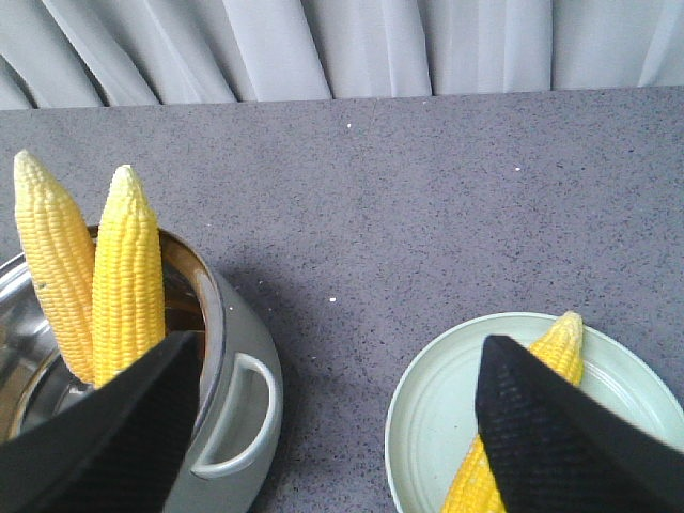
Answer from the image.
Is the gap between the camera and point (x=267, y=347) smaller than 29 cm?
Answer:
no
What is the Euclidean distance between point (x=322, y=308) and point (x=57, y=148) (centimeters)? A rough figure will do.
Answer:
I'd say 48 cm.
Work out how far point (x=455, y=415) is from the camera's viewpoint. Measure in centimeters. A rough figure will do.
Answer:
Close to 39 cm.
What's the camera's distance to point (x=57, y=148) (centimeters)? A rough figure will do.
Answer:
Roughly 72 cm from the viewpoint.
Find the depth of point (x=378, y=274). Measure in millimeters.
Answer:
About 488 mm.
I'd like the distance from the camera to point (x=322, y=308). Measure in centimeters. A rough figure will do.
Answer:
Its depth is about 48 cm.
